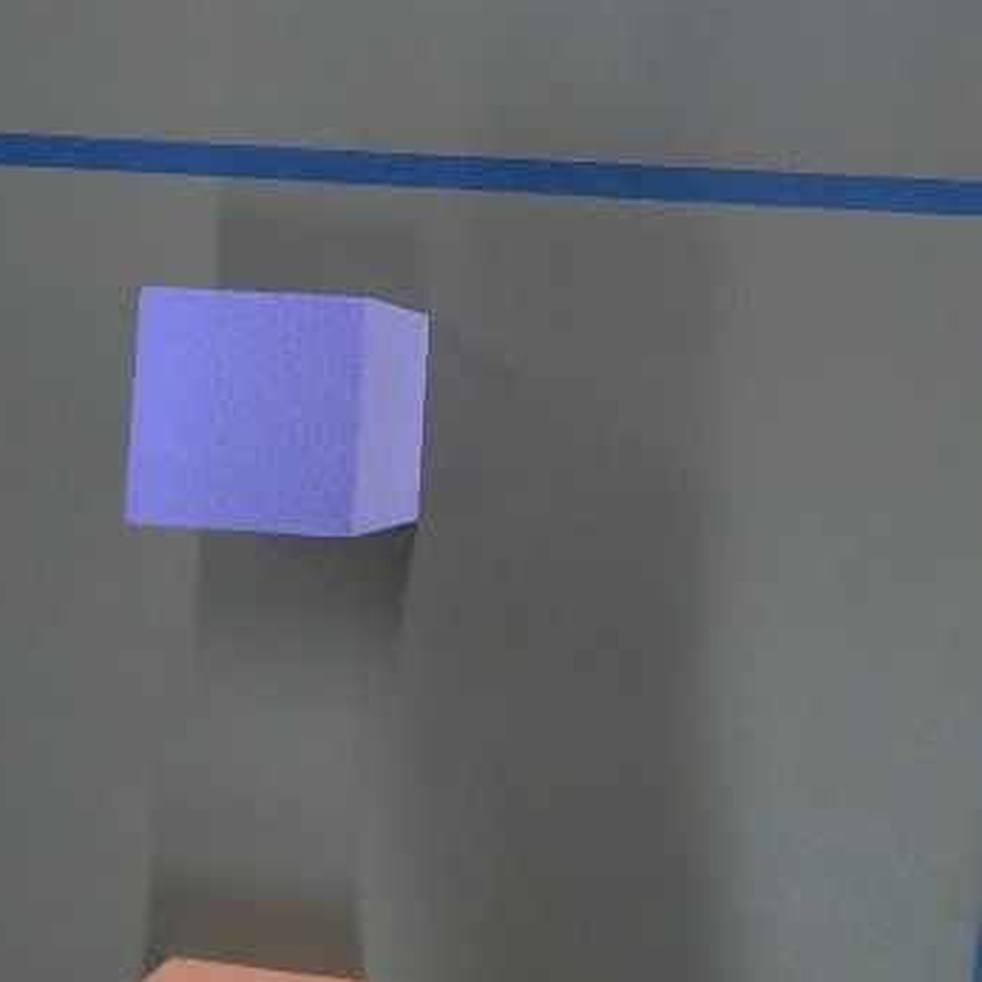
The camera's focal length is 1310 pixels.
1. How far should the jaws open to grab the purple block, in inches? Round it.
The purple block is roughly 3 in across.
